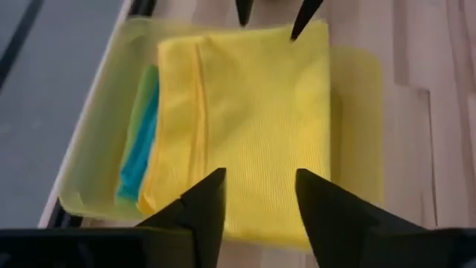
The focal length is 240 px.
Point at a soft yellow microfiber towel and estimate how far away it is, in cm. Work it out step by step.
Pixel: (245, 97)
Edge pixels: (228, 236), (254, 30)
Size in the image = sqrt((254 - 228)**2 + (236 - 30)**2) = 208 px
Physical size ~ 17.9 cm
Depth = focal length * physical size / size in the image = 240 * 17.9 / 208 = 20.7 cm
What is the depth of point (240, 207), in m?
0.190
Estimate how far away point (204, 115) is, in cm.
21.0
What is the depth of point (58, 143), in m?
1.172
